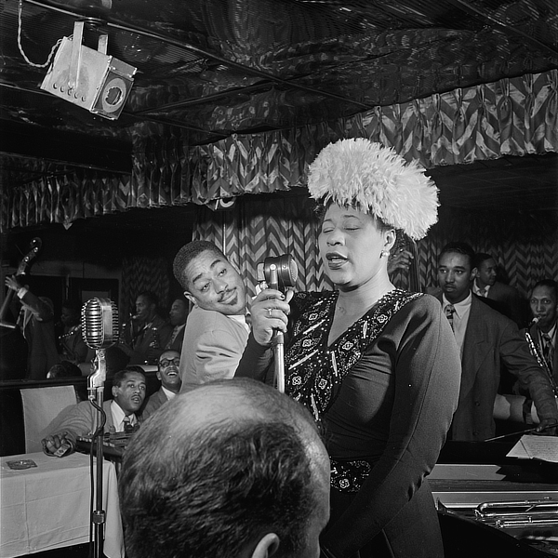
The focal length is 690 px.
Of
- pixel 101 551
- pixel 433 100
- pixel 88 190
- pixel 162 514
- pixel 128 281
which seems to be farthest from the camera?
pixel 128 281

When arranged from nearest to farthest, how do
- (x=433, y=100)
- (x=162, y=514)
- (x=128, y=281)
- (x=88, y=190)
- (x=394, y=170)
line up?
(x=162, y=514)
(x=394, y=170)
(x=433, y=100)
(x=88, y=190)
(x=128, y=281)

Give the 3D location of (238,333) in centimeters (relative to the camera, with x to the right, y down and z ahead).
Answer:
(-14, 19, 243)

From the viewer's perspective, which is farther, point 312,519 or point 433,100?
point 433,100

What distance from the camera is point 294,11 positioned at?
6.80 feet

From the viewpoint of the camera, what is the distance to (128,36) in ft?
7.36

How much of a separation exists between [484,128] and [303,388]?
1.67 m

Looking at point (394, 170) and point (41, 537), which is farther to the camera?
point (41, 537)

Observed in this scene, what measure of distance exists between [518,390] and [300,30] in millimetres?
2238

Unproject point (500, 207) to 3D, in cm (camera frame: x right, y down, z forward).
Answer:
(180, -58, 559)

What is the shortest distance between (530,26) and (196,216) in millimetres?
2186

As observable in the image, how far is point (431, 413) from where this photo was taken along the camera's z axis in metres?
1.20

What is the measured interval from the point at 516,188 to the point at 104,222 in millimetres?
3083

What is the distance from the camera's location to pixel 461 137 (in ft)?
8.86

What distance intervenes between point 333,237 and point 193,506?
99 centimetres

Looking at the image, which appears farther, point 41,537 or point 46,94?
point 46,94

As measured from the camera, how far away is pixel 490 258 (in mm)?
4801

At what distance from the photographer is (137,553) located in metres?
0.57

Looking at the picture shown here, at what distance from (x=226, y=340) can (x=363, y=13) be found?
1150mm

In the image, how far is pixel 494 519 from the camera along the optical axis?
1.34 m

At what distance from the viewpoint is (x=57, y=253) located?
5082 mm

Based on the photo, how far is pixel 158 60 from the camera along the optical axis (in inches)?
98.2

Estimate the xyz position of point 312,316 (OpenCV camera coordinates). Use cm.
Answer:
(7, 8, 149)
